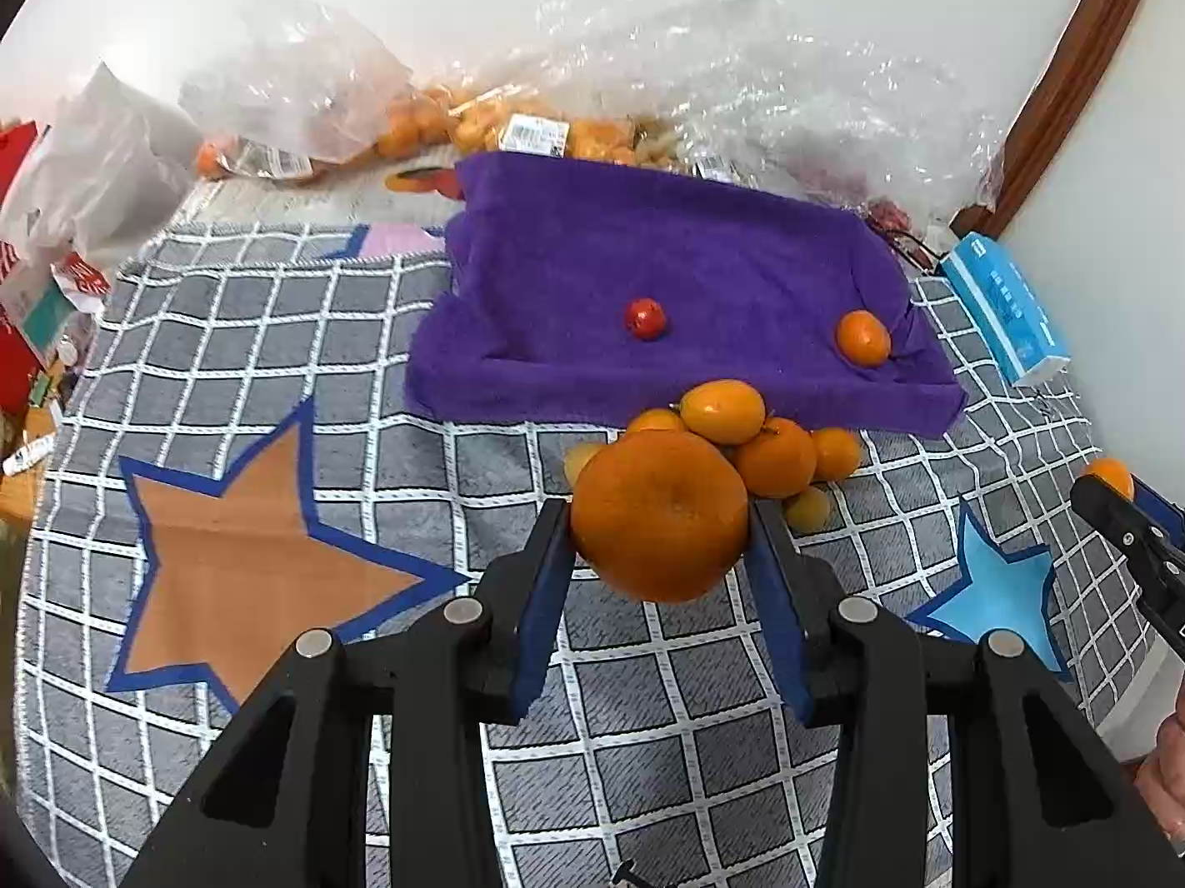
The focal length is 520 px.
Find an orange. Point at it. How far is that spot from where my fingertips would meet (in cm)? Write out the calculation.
Where the fingertips would meet: at (656, 517), depth ≈ 13.1 cm
Orange: at (659, 513), depth ≈ 10.2 cm
Ahead = object depth − fingertip depth = 10.2 − 13.1 = -2.9 cm
Right of the fingertips ≈ 0.1 cm
Down from the fingertips ≈ -0.8 cm
Straight-line distance = √(ahead² + right² + down²) = √((-2.9)² + 0.1² + (-0.8)²) = 3.0 cm
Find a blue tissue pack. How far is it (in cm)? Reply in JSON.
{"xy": [1030, 351], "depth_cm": 38.8}
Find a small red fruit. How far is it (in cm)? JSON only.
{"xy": [646, 318], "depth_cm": 29.8}
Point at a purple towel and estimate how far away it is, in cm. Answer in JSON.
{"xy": [557, 242], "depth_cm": 34.1}
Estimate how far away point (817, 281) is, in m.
0.407
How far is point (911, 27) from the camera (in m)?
0.425
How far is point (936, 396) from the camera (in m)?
0.319
